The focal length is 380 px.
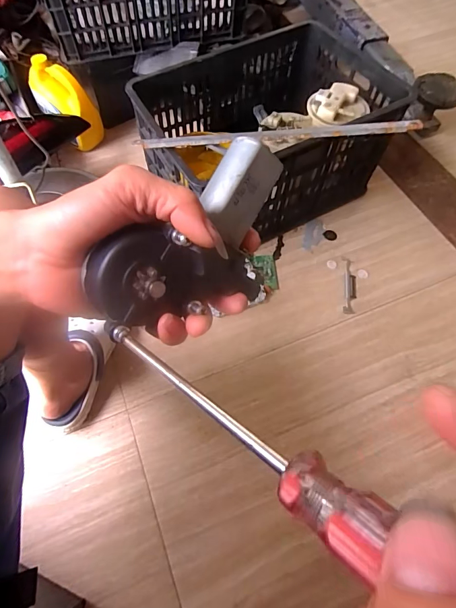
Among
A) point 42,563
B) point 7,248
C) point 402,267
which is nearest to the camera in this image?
point 7,248

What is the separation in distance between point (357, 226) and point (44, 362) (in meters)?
0.730

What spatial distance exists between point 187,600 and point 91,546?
0.168 meters

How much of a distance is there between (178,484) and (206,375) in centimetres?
18.8

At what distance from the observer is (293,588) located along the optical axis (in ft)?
2.138

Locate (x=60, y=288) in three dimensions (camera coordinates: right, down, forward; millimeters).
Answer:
(-97, -10, 211)

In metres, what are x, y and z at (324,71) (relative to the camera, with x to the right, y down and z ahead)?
(0.229, -0.561, 0.864)

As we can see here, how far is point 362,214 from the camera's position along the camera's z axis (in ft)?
3.046

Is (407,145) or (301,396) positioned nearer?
(301,396)

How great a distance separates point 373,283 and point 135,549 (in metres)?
0.659

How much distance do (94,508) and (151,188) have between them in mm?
652

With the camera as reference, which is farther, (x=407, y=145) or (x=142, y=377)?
(x=407, y=145)

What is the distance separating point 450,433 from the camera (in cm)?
11.4

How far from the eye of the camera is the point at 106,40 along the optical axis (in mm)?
818

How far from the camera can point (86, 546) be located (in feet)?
2.142

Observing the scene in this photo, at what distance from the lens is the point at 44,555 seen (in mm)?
641

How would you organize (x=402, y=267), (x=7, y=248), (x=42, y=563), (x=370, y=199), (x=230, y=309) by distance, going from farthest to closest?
(x=370, y=199)
(x=402, y=267)
(x=42, y=563)
(x=230, y=309)
(x=7, y=248)

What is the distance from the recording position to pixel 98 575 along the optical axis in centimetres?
64.3

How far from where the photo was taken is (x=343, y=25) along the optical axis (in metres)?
1.092

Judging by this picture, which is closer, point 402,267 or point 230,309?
point 230,309

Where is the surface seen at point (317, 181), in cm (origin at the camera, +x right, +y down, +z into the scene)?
(18.6, -26.4, 79.4)

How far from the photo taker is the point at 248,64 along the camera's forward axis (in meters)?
0.887

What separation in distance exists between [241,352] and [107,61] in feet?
2.553
